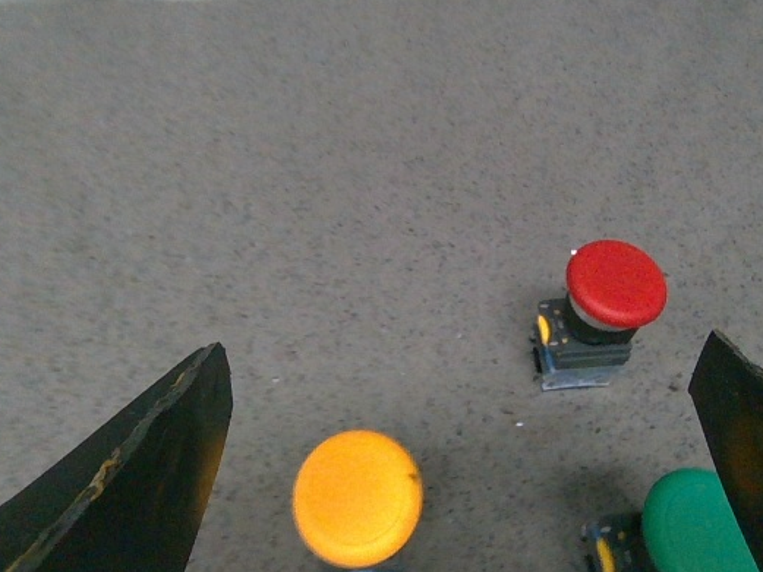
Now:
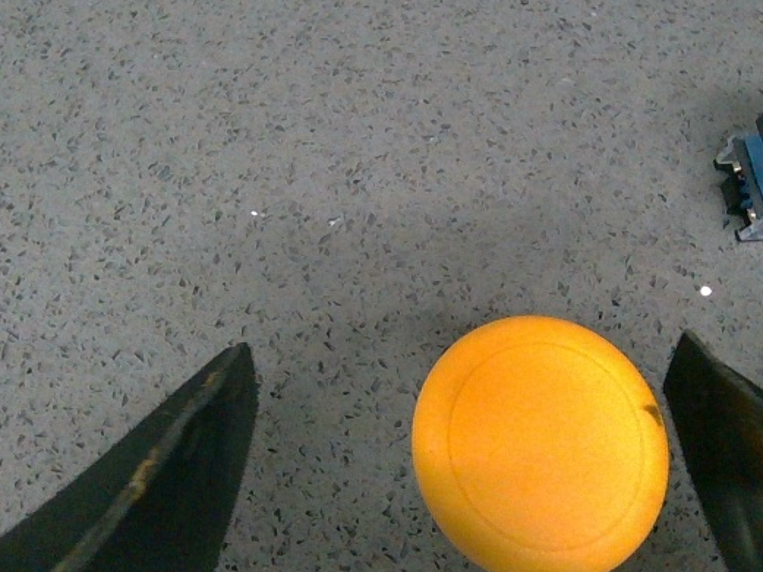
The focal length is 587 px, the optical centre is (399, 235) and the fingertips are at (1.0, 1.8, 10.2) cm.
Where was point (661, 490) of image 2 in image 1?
[414, 518]
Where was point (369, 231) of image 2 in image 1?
[299, 386]
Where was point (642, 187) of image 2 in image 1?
[481, 355]
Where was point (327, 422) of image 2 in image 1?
[262, 517]
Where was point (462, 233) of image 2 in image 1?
[360, 386]
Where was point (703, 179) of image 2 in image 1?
[522, 348]
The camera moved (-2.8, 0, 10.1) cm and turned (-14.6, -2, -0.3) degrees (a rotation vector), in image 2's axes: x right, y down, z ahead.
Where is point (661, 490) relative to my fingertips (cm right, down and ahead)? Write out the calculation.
Same point in image 1: (414, 518)
Lens distortion: small
Corrected for the turn = (414, 518) rotated by (14.6, 2, 0.3) degrees = (432, 351)
Disparity in x = 432 - 661 = -229 px
Pixels from centre = 432 - 399 = 33 px
Depth = (focal length * move right - pixels from centre * move ahead) / disparity = (587 * (-2.8) - 33 * 10.1) / (-229) = (-1643.6 - 333.3) / (-229) = -1976.9 / (-229) = 8.6 cm
Right of the camera = (x - centre x) * depth / focal length = (661 - 399) * 8.6 / 587 = 3.8 cm
Down from the camera = (y - centre y) * depth / focal length = (490 - 235) * 8.6 / 587 = 3.7 cm
Offset = (right, down, depth) - fingertips = (3.8, 3.7, 8.6) - (1.0, 1.8, 10.2) = (2.8, 1.9, -1.6) cm
Would closing now pinch that exact spot? maybe
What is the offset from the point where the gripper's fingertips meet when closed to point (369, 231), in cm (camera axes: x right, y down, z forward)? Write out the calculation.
Same point in image 1: (299, 386)
Lens distortion: small
Corrected for the turn = (299, 386) rotated by (14.6, 2, 0.3) degrees = (322, 232)
Disparity in x = 322 - 369 = -47 px
Pixels from centre = 322 - 399 = -77 px
Depth = (focal length * move right - pixels from centre * move ahead) / disparity = (587 * (-2.8) - (-77) * 10.1) / (-47) = (-1643.6 - (-777.7)) / (-47) = -865.9 / (-47) = 18.4 cm
Right of the camera = (x - centre x) * depth / focal length = (369 - 399) * 18.4 / 587 = -0.9 cm
Down from the camera = (y - centre y) * depth / focal length = (231 - 235) * 18.4 / 587 = -0.1 cm
Offset = (right, down, depth) - fingertips = (-0.9, -0.1, 18.4) - (1.0, 1.8, 10.2) = (-1.9, -1.9, 8.2) cm
Would closing now pinch that exact spot? no
